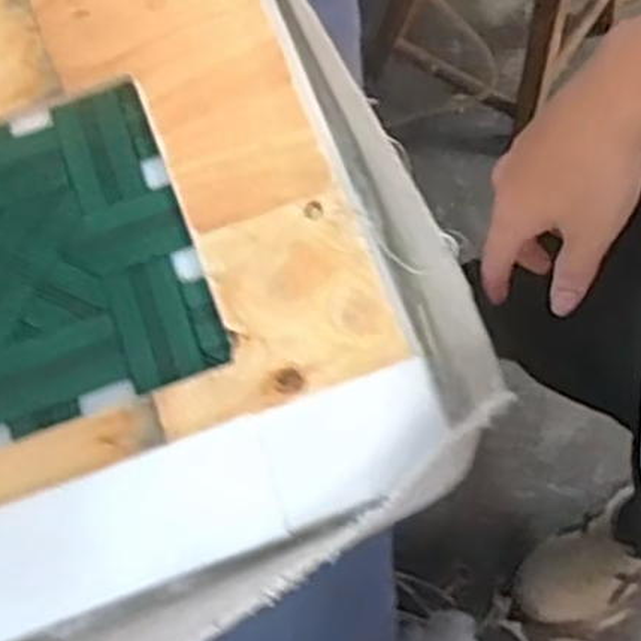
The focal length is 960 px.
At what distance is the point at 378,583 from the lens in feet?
2.240

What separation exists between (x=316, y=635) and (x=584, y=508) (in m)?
0.855

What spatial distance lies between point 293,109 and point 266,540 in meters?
0.269

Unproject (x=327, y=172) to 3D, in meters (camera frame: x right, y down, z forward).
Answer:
(0.005, -0.096, 0.610)

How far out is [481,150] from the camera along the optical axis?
60.30 inches

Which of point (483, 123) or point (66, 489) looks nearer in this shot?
point (66, 489)

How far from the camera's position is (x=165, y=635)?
545 mm

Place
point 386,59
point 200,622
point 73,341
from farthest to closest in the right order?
point 386,59, point 73,341, point 200,622

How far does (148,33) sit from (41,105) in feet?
0.287

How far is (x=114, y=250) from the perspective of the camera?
61.8cm

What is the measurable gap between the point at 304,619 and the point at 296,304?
0.213 m

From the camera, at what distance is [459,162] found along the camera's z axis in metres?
1.520

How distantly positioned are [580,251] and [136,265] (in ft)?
0.904

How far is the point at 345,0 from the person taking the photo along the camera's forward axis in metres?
0.726

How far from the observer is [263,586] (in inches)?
21.16

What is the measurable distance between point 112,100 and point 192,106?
0.188 feet

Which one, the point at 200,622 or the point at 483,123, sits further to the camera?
the point at 483,123

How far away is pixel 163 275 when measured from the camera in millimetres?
616

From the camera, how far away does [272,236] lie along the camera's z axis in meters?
0.604

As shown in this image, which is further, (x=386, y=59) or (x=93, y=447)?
(x=386, y=59)

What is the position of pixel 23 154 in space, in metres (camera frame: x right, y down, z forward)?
(-0.201, -0.112, 0.633)

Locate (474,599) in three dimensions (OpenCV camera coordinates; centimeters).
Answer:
(21.8, 39.0, 142.6)

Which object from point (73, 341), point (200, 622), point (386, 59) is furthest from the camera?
point (386, 59)
